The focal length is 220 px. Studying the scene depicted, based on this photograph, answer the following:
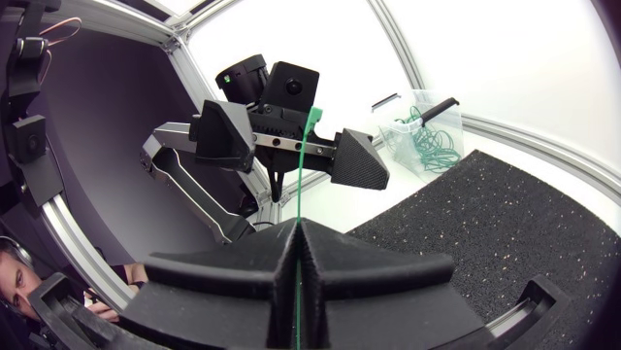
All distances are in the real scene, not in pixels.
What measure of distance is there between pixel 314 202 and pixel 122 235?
3.869 feet

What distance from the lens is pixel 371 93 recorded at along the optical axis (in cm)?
77.9

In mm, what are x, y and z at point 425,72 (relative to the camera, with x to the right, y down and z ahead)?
(468, -345, 686)

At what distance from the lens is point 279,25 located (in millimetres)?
677

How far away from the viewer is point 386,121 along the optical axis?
1.732 ft

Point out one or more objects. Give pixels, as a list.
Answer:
- transparent bin (419, 127)
- tie (300, 173)

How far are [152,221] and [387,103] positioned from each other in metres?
1.549

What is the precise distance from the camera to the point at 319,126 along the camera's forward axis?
808 millimetres

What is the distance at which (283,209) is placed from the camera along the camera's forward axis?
78.8 centimetres

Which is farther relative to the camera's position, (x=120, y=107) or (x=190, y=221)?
(x=190, y=221)

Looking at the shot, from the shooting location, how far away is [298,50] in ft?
2.338

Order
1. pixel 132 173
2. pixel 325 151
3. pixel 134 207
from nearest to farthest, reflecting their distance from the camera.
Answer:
pixel 325 151
pixel 134 207
pixel 132 173

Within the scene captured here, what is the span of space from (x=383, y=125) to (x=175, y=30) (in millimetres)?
765

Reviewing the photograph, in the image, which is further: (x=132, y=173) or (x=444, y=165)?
(x=132, y=173)

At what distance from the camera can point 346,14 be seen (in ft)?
2.212

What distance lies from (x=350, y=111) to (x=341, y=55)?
8.35 inches

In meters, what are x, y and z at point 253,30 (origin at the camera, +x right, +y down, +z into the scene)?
(-0.171, -0.477, 0.675)

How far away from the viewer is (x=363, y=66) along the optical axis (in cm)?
74.5
